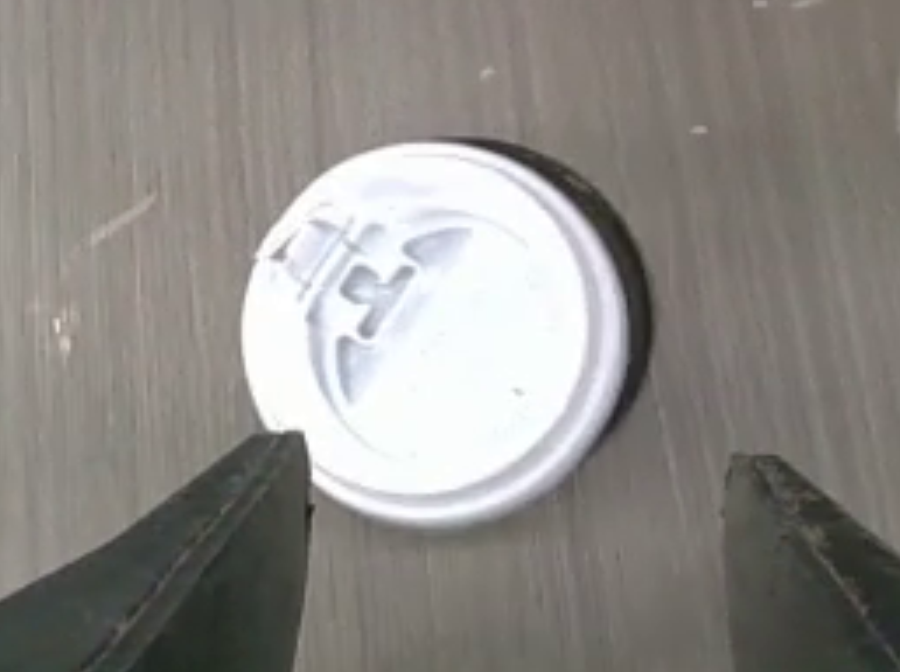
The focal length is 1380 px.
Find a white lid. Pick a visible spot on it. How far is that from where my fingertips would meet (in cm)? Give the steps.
Where the fingertips would meet: at (508, 486), depth ~ 14.9 cm
White lid: at (432, 313), depth ~ 31.5 cm
Ahead = object depth - fingertip depth = 31.5 - 14.9 = 16.6 cm
Right of the fingertips ~ -2.0 cm
Down from the fingertips ~ -2.0 cm
Straight-line distance = sqrt(ahead**2 + right**2 + down**2) = sqrt(16.6**2 + (-2.0)**2 + (-2.0)**2) = 16.8 cm
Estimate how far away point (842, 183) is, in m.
0.46
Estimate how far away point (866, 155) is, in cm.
46.7
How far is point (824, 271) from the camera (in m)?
0.45
